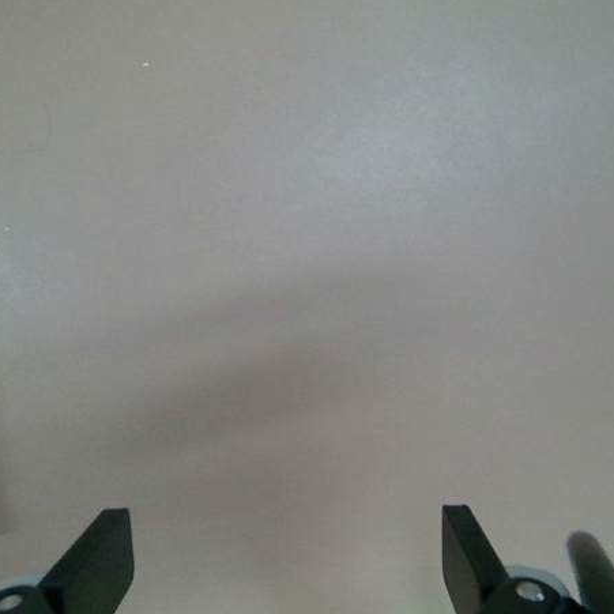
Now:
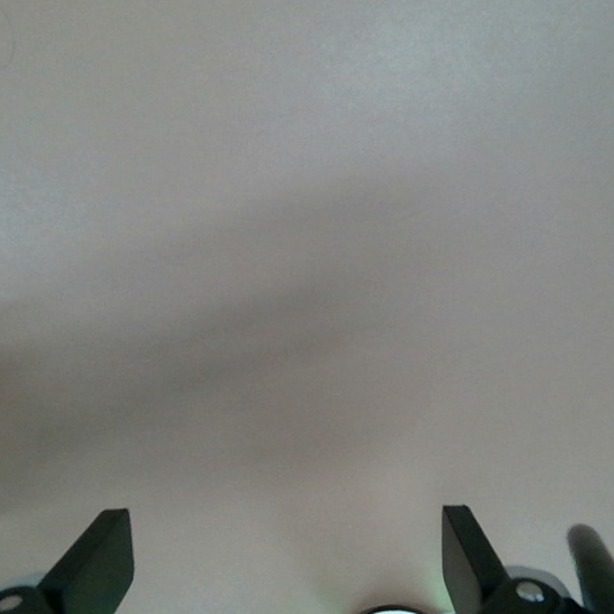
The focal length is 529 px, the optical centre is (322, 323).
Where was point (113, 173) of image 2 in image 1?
[126, 241]
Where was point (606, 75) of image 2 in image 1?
[546, 174]
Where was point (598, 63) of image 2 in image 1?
[539, 165]
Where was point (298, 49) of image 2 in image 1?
[293, 145]
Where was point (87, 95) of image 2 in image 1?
[109, 175]
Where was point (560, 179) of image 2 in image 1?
[513, 257]
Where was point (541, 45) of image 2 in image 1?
[492, 149]
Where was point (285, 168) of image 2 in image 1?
[278, 241]
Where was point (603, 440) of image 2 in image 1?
[563, 492]
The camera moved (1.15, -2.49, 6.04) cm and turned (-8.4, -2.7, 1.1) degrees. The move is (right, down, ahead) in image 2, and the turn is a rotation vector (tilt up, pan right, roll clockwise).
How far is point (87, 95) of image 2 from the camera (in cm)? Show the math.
Match in image 1: (109, 175)
Lens distortion: small
Corrected for the turn = (109, 175) rotated by (8.4, 2.7, -1.1) degrees = (123, 95)
Disparity in x = 123 − 87 = 36 px
Pixels from centre = 123 − 322 = -199 px
Depth = (focal length × move right − pixels from centre × move ahead) / disparity = (529 × 1.15 − (-199) × 6.04) / 36 = (608.35 − (-1201.96)) / 36 = 1810.31 / 36 = 50.3 cm
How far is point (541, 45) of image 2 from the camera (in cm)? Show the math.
Match in image 1: (492, 149)
Lens distortion: small
Corrected for the turn = (492, 149) rotated by (8.4, 2.7, -1.1) degrees = (527, 50)
Disparity in x = 527 − 541 = -14 px
Pixels from centre = 527 − 322 = 205 px
Depth = (focal length × move right − pixels from centre × move ahead) / disparity = (529 × 1.15 − 205 × 6.04) / (-14) = (608.35 − 1238.2) / (-14) = -629.85 / (-14) = 45.0 cm
